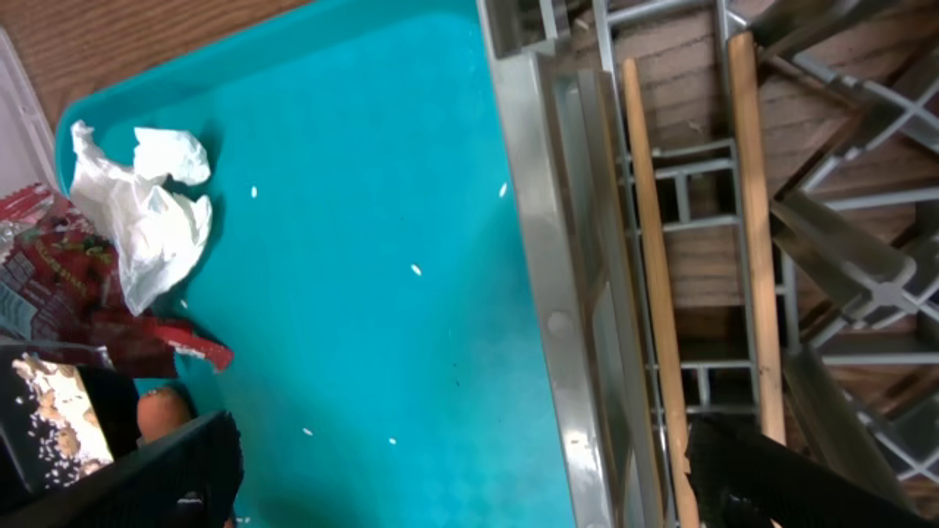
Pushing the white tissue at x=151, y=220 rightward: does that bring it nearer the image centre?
yes
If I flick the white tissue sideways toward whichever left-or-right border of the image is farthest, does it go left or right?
right
